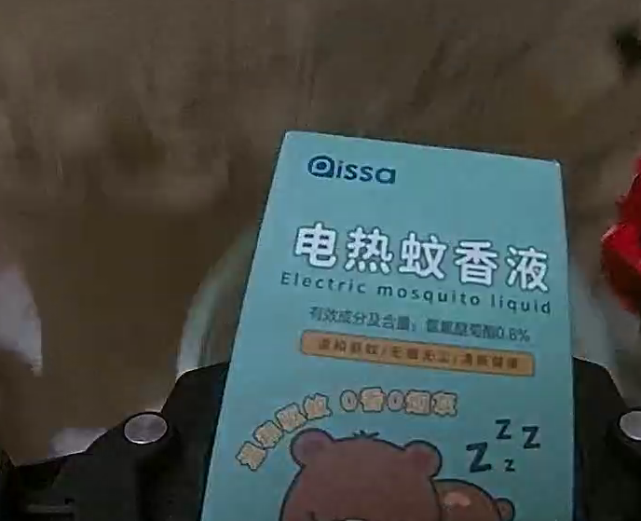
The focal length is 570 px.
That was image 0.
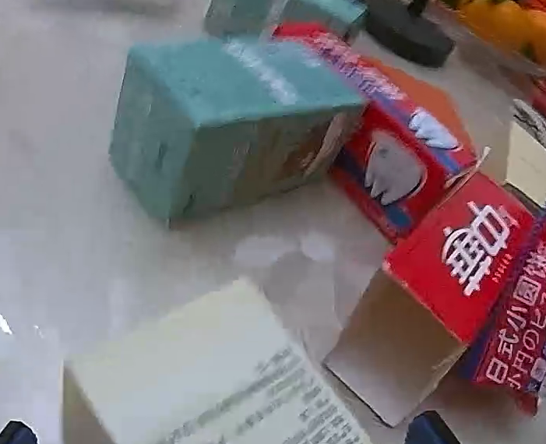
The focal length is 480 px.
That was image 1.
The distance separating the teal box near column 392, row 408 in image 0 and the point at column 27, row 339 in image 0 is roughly 52.1 centimetres.
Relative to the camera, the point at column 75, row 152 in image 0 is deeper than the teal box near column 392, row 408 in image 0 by 14.5 centimetres.
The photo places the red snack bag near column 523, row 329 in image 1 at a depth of 15.1 centimetres.
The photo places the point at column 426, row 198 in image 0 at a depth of 8.3 centimetres.
